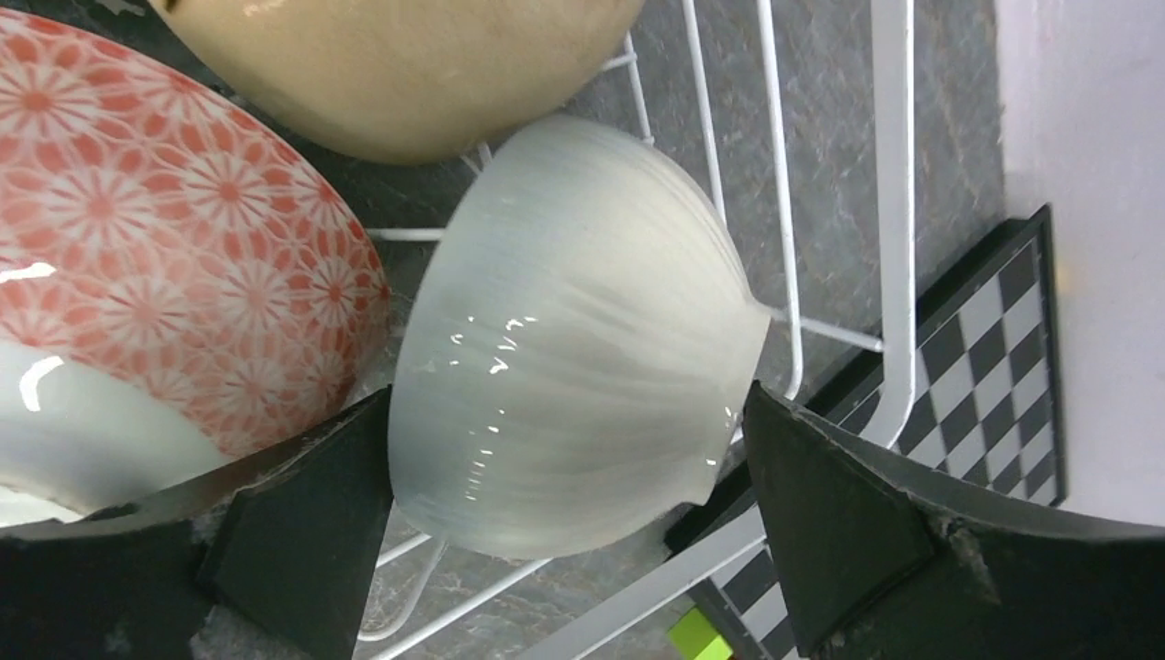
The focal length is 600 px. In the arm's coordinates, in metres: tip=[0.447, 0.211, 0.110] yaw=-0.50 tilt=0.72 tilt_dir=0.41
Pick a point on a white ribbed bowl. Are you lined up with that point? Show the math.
White ribbed bowl: at (588, 322)
Spot straight below the gripper: (573, 398)
Offset right in the image ≈ -0.010 m (measured in the arm's xy plane; from this camera angle, the point appears right of the landing spot)
Offset up in the image ≈ 0.030 m
Image right, in the arm's axes = (cos(yaw), sin(yaw)) = (cos(-0.50), sin(-0.50)) = (0.878, -0.479)
Image up, in the arm's axes = (-sin(yaw), cos(yaw)) = (0.479, 0.878)
Move = offset right × image right + offset up × image up = -0.010 × (0.878, -0.479) + 0.030 × (0.479, 0.878) = (0.006, 0.031) m
Goal = tip + move = (0.447, 0.211) + (0.006, 0.031) = (0.453, 0.242) m
Length of the move = √(0.006² + 0.031²) = 0.032 m
Lined up (within 0.02 m)? 0.032 ≥ 0.02, so no
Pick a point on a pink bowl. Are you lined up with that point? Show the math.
Pink bowl: at (191, 275)
Spot straight below the gripper: (573, 398)
Offset right in the image ≈ -0.074 m
Offset up in the image ≈ 0.043 m
Image right, in the arm's axes = (cos(yaw), sin(yaw)) = (cos(-0.50), sin(-0.50)) = (0.878, -0.479)
Image up, in the arm's axes = (-sin(yaw), cos(yaw)) = (0.479, 0.878)
Move = offset right × image right + offset up × image up = -0.074 × (0.878, -0.479) + 0.043 × (0.479, 0.878) = (-0.044, 0.073) m
Goal = tip + move = (0.447, 0.211) + (-0.044, 0.073) = (0.403, 0.284) m
Length of the move = √((-0.044)² + 0.073²) = 0.085 m
Lined up (within 0.02 m)? 0.085 ≥ 0.02, so no
